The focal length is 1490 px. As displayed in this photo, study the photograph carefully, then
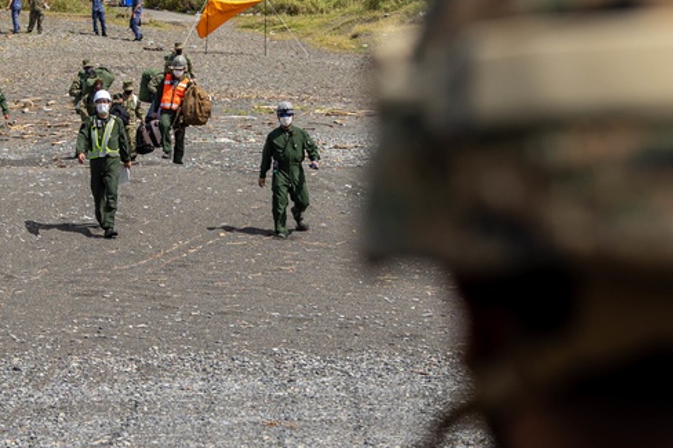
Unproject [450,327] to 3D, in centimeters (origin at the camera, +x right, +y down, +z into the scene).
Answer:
(106, 96, 1389)

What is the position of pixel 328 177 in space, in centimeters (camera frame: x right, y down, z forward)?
(-11, -69, 2197)

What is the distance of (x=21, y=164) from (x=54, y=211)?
4729mm

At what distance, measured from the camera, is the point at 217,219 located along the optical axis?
1920 cm

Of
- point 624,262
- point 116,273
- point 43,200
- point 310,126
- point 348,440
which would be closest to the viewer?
point 624,262

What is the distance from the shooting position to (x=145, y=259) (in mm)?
17418

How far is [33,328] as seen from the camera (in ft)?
47.0

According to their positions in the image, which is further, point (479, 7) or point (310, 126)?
point (310, 126)

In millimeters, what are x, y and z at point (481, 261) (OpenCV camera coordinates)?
(102, 26, 1051)

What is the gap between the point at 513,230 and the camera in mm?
1032

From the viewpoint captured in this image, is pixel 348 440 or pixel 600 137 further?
pixel 348 440

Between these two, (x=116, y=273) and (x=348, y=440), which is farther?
(x=116, y=273)

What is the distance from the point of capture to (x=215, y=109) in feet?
98.4

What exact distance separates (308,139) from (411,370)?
6658mm

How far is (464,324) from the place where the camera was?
4.21 ft

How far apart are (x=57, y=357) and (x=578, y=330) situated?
41.0 ft

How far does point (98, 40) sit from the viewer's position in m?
43.2

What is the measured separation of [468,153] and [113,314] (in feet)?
45.9

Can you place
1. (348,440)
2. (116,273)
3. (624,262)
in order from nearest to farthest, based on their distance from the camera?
(624,262), (348,440), (116,273)

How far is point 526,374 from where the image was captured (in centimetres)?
111

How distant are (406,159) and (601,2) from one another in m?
0.19

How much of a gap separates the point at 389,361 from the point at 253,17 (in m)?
40.3

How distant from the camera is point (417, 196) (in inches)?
43.6
